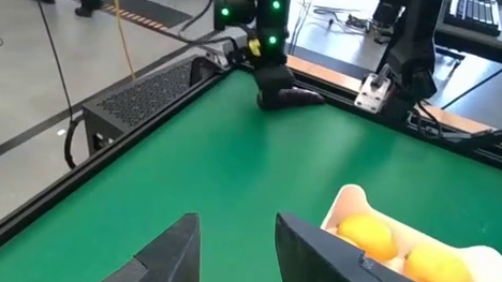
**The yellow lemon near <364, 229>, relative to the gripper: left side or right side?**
Right.

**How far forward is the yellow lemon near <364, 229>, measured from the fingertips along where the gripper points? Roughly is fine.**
About 0.29 m.

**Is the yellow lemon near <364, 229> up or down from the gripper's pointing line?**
Down.

